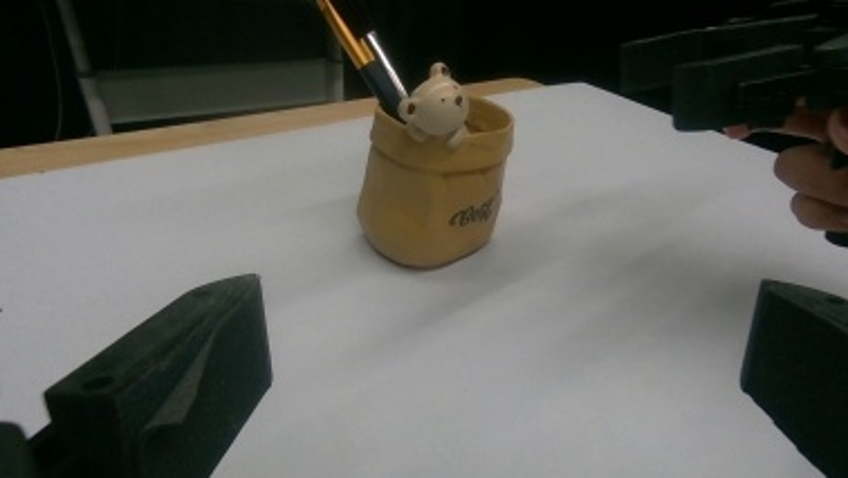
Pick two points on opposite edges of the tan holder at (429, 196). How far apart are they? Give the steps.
Actual size ≈ 7.5 cm
Edges: (366, 167), (501, 192)
Apparent size = √((501 − 366)² + (192 − 167)²) = 137 px
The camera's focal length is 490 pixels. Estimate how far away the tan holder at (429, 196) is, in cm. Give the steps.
Depth = focal length × actual size / apparent size = 490 × 7.5 / 137 = 26.8 cm
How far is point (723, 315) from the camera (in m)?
0.276
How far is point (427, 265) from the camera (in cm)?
27.1
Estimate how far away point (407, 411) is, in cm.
19.7
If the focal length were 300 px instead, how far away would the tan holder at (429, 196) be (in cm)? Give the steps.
Depth = focal length × actual size / apparent size = 300 × 7.5 / 137 = 16.4 cm
